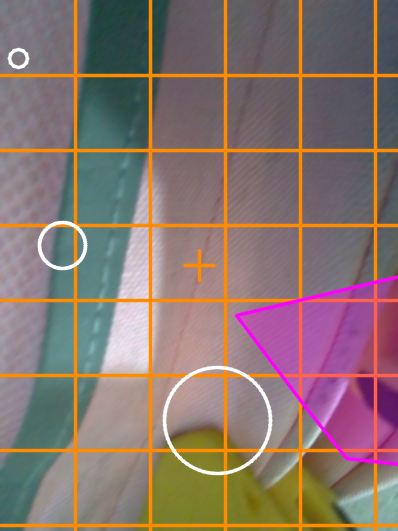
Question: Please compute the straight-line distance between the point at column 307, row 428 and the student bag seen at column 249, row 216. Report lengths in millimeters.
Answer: 45 mm

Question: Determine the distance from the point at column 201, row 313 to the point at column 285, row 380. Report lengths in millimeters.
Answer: 22 mm

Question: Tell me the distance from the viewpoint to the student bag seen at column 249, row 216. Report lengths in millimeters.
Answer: 67 mm

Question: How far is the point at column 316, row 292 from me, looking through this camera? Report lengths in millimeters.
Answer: 63 mm

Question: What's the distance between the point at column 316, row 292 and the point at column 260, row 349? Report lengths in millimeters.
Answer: 17 mm

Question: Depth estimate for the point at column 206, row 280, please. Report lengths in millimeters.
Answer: 69 mm

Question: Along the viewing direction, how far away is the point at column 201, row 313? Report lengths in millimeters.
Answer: 70 mm

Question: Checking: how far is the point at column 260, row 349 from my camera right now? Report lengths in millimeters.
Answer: 70 mm

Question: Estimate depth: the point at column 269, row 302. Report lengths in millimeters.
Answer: 68 mm

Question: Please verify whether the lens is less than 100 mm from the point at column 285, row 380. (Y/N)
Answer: Y

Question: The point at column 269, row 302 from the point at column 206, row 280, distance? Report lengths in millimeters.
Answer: 14 mm

